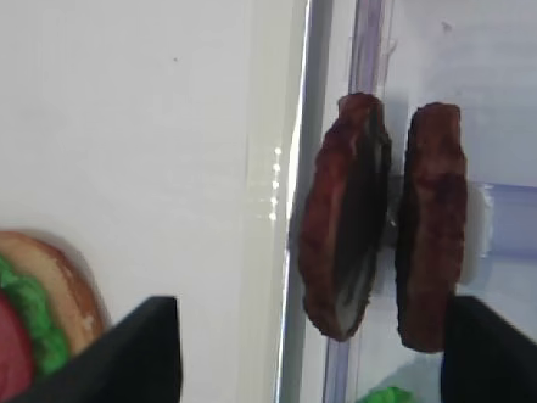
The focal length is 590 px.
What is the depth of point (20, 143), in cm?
28.4
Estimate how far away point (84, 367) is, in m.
0.089
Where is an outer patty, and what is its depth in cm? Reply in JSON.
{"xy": [430, 225], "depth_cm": 17.8}
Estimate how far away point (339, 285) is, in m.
0.193
